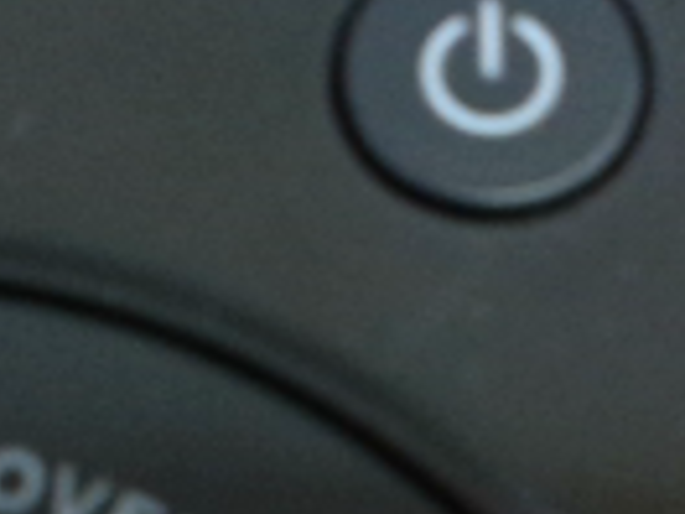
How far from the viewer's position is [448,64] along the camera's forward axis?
0.063m

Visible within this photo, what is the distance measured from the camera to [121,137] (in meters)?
0.062

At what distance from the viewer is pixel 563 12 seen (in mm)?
64

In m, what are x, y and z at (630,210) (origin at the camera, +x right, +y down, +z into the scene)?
(0.011, -0.002, 0.060)

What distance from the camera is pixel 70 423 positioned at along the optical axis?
2.22 inches

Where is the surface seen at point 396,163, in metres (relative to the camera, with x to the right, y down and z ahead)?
(0.002, -0.004, 0.061)

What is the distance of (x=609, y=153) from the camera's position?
6.1 cm

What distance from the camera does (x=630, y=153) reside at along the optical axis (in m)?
0.061

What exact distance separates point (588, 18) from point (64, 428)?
1.02 inches

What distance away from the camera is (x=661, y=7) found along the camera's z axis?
0.064 m

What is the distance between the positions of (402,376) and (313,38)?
0.014 meters

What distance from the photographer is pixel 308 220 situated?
0.060m

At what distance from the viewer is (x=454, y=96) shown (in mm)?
62

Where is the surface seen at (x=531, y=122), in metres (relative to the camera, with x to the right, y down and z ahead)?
(0.007, -0.005, 0.062)

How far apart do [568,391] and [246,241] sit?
0.013 metres
